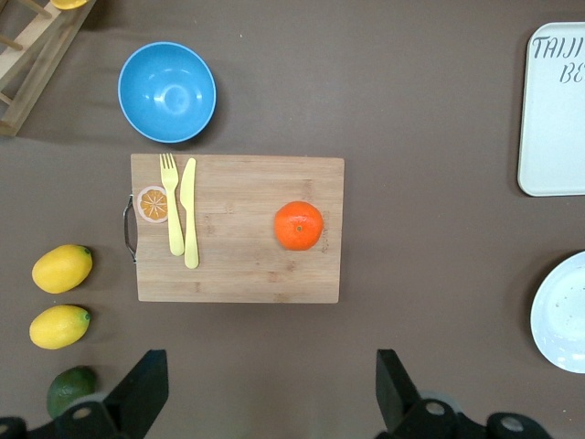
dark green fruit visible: Yep
